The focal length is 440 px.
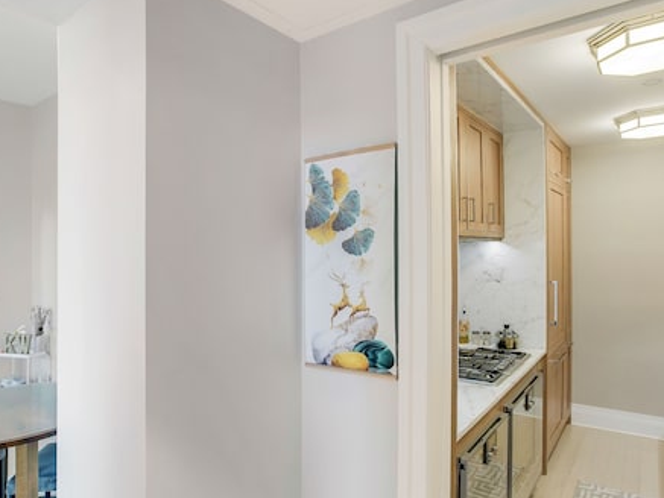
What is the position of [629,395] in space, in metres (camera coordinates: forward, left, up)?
(3.99, -2.67, -1.31)

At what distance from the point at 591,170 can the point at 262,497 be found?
4.03 metres

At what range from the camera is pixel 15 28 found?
272cm

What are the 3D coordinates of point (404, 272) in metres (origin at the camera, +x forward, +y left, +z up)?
(1.41, -0.23, -0.07)

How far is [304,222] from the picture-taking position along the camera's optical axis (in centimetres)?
169

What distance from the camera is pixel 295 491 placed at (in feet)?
5.55

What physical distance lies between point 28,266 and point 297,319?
12.2 ft

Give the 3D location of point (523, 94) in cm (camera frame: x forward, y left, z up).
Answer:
(264, -115, 93)

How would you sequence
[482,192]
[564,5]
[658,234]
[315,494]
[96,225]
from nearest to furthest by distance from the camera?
[564,5] < [96,225] < [315,494] < [482,192] < [658,234]

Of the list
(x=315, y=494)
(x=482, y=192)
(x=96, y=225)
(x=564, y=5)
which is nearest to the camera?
(x=564, y=5)

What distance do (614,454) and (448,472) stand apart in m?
2.94

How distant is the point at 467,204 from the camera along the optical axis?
259 centimetres

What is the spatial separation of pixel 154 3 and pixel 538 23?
1099 mm

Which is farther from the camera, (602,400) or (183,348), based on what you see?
(602,400)

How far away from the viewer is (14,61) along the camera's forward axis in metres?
3.21

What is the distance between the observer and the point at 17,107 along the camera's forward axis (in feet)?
13.6

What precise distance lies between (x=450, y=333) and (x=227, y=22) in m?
1.28

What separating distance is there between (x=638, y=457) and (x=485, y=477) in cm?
244

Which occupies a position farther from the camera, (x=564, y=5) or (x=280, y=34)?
(x=280, y=34)

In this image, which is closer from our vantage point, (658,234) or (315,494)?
(315,494)

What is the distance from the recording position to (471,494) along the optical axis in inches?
69.5

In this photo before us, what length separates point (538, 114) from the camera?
120 inches

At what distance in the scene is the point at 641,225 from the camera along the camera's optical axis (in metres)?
3.91
